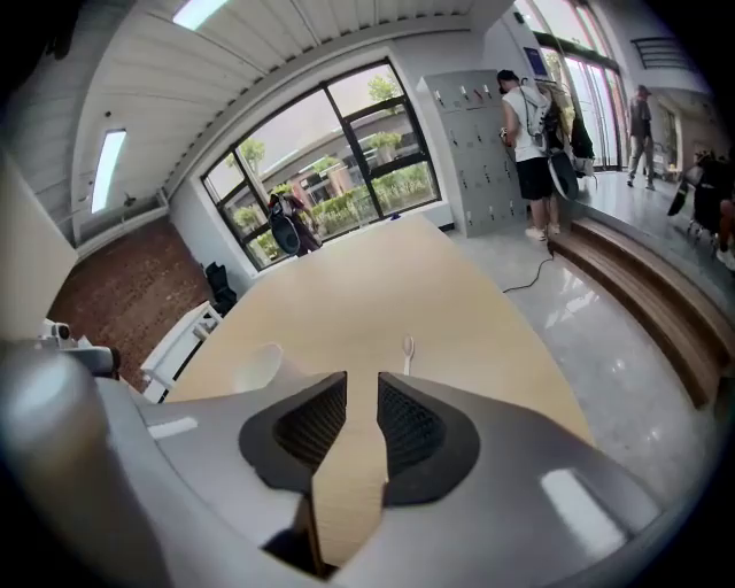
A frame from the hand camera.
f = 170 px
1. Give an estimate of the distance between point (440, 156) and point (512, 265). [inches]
56.1 inches
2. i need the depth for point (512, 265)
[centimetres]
117.0 centimetres
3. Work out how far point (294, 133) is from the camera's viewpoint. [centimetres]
181.0 centimetres
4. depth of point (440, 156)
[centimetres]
159.9 centimetres
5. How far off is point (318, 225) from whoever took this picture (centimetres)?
256.4 centimetres
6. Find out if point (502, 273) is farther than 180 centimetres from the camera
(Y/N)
N
